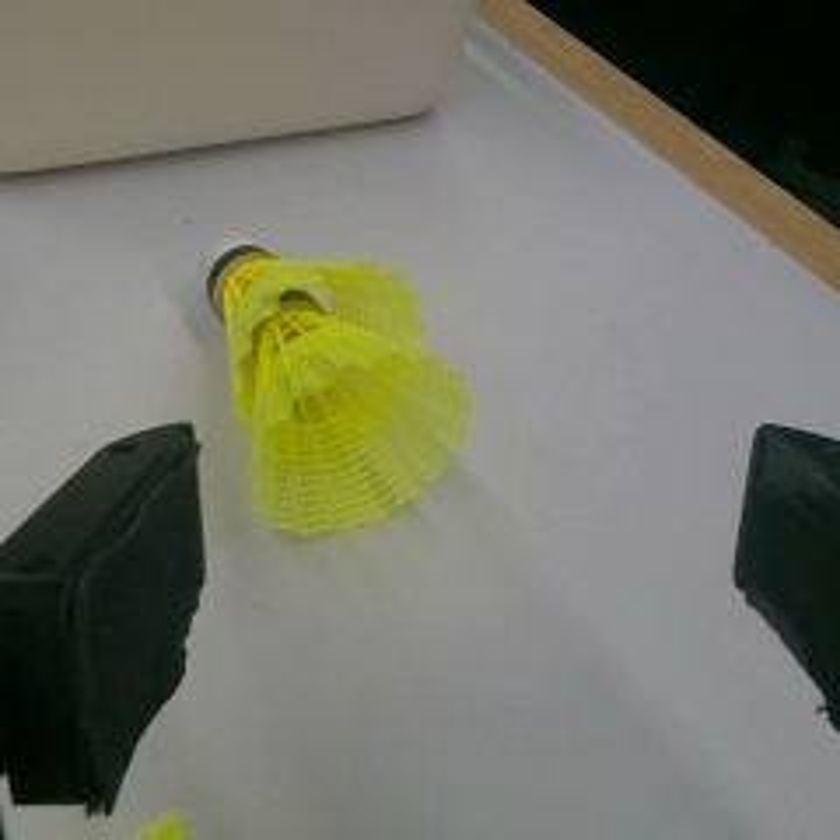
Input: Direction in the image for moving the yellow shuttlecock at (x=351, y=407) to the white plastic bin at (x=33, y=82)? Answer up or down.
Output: up
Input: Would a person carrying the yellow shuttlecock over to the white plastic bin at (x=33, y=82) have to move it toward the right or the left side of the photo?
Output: left
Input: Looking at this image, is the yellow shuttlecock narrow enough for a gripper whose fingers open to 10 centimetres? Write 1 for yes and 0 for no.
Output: 1
